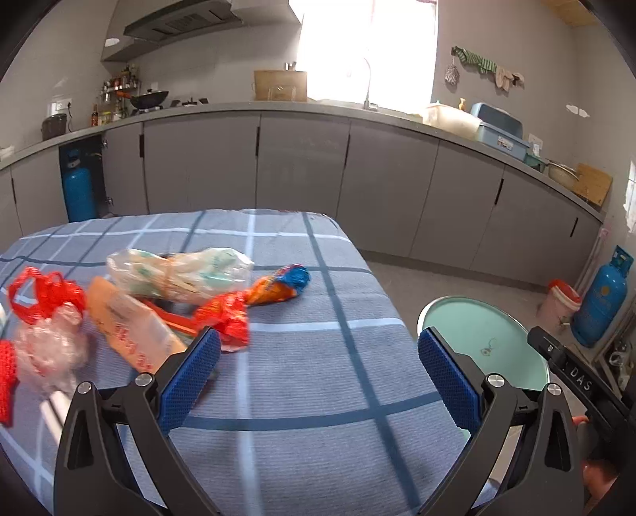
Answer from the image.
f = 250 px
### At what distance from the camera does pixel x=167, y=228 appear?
about 0.381 meters

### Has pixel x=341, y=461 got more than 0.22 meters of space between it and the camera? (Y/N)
N

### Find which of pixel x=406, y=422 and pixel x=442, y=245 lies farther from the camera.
pixel x=442, y=245

